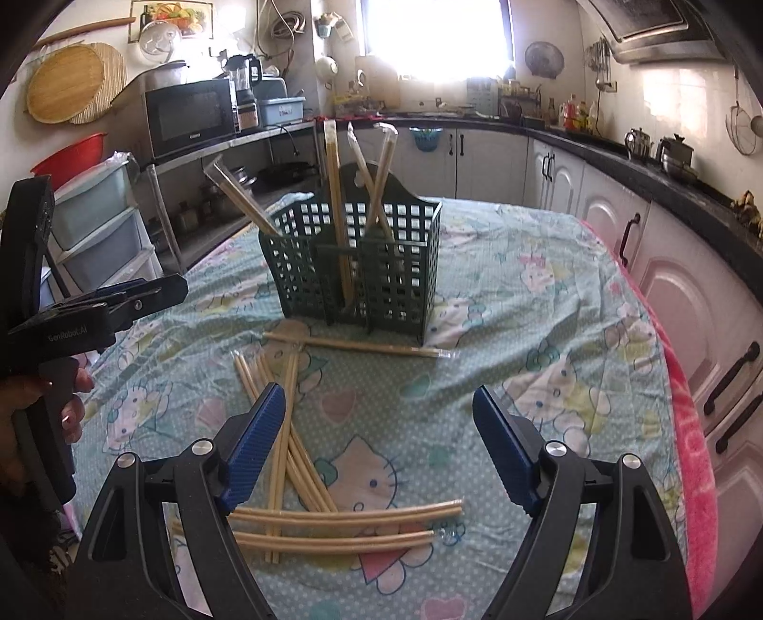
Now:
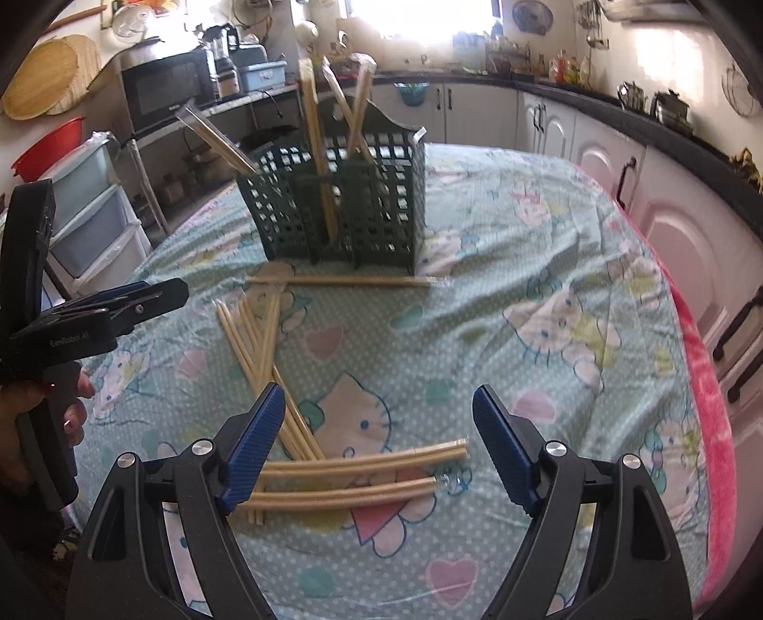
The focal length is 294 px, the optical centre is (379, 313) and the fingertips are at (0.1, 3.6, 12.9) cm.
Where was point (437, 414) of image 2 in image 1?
[438, 477]
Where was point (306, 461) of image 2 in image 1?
[320, 513]
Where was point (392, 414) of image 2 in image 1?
[398, 475]
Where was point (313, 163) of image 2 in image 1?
[333, 230]
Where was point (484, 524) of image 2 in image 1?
[473, 570]
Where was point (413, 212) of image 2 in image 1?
[426, 287]
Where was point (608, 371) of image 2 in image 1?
[595, 437]
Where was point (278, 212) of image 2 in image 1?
[297, 274]
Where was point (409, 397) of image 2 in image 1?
[414, 461]
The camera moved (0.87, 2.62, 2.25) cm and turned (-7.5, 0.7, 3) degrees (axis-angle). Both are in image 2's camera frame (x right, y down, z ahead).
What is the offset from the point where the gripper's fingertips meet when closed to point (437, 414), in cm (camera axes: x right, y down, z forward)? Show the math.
Match in image 1: (438, 477)
Lens distortion: too large to triangulate
Estimated depth ~ 17.6 cm
Right of the camera ~ 3.7 cm
Down from the camera ~ 6.4 cm
Offset = (right, down, depth) - fingertips = (3.7, 6.4, 17.6) - (0.1, 3.6, 12.9) = (3.6, 2.8, 4.7) cm
Between the fingers? no
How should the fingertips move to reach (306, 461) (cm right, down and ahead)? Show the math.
Match in image 1: (320, 513)
Lens distortion: significant, but it mostly cancels in the depth
Without the rotation = (320, 513) rotated by (7.5, -0.7, -3) degrees = (330, 464)
Shift in x = 330 - 306 = 24 px
Pixels from centre = 330 - 379 = -49 px
Depth = (focal length * move right - pixels from centre * move ahead) / shift = (294 * 0.87 - (-49) * 2.25) / 24 = (255.78 - (-110.25)) / 24 = 366.03 / 24 = 15.3 cm
Right of the camera ~ -4.2 cm
Down from the camera ~ 8.8 cm
Offset = (right, down, depth) - fingertips = (-4.2, 8.8, 15.3) - (0.1, 3.6, 12.9) = (-4.3, 5.2, 2.4) cm
Between the fingers? no
